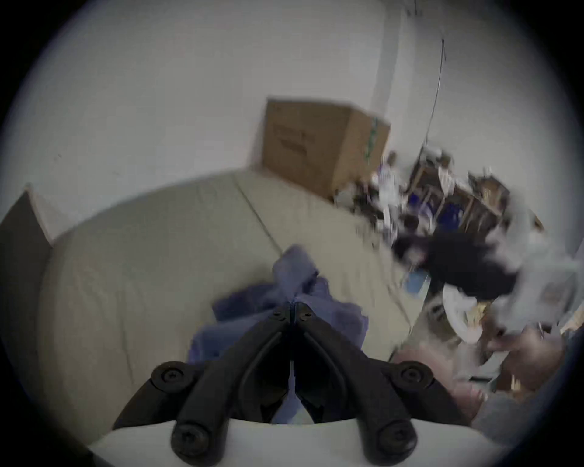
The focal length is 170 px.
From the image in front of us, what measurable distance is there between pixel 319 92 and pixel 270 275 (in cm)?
141.5

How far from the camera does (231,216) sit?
596 mm

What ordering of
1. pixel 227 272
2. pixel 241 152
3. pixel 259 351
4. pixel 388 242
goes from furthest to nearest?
1. pixel 241 152
2. pixel 388 242
3. pixel 227 272
4. pixel 259 351

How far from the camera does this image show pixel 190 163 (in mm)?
804

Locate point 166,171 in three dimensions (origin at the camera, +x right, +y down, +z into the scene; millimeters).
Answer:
(-673, -334, 725)

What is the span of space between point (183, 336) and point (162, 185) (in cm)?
80.3

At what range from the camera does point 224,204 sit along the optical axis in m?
0.651

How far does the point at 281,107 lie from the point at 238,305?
100.1cm

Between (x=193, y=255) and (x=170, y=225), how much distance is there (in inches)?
7.48

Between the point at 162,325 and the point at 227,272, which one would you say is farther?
the point at 227,272

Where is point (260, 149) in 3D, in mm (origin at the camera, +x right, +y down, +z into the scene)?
(-217, -582, 1075)

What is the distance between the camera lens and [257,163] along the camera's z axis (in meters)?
1.128

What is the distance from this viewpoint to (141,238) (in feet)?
1.425

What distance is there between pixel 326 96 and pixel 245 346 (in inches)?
64.39

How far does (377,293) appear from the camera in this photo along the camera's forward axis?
0.434 meters

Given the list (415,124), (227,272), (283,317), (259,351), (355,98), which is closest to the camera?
(259,351)

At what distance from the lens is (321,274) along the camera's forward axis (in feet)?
1.507

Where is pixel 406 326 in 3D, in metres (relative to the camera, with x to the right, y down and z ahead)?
(0.305, 0.248, 0.355)

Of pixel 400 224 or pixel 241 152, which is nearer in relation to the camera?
pixel 400 224

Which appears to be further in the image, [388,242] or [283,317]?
[388,242]

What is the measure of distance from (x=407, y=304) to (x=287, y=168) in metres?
0.880

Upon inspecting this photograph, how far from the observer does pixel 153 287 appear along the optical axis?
12.90 inches

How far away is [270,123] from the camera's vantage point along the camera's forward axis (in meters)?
0.922
